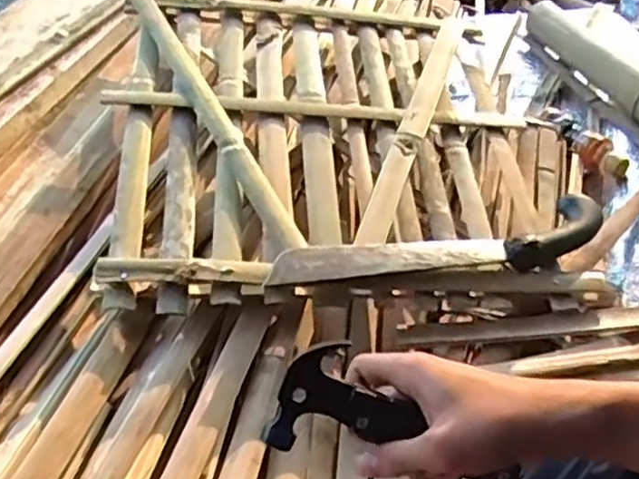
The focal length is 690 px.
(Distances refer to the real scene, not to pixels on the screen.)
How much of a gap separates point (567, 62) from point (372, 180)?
1.752ft

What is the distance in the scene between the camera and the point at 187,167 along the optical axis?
740 millimetres

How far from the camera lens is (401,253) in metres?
0.674

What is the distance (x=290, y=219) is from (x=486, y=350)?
0.233 meters

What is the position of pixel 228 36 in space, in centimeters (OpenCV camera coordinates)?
(-11.6, -26.0, 90.3)

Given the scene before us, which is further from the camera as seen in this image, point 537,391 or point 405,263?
point 405,263

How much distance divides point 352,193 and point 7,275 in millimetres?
366

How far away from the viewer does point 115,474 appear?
1.800 feet

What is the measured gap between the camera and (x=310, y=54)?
0.906 m

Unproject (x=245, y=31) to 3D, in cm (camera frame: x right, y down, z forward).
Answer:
(-9.6, -26.9, 91.0)

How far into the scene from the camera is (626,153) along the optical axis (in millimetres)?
945

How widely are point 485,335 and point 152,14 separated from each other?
0.560 meters

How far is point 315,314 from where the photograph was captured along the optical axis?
2.195 ft

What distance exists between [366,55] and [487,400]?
2.040 ft

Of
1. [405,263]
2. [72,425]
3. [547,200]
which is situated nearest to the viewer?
[72,425]

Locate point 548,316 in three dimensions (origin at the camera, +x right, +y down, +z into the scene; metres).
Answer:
(0.229, 0.077, 0.684)

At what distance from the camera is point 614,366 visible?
649 mm

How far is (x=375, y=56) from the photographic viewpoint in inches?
35.96

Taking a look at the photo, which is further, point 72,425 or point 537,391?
point 72,425

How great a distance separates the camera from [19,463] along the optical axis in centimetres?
54.7

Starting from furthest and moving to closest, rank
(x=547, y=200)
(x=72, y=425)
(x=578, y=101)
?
1. (x=578, y=101)
2. (x=547, y=200)
3. (x=72, y=425)

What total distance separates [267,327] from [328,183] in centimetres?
18.7
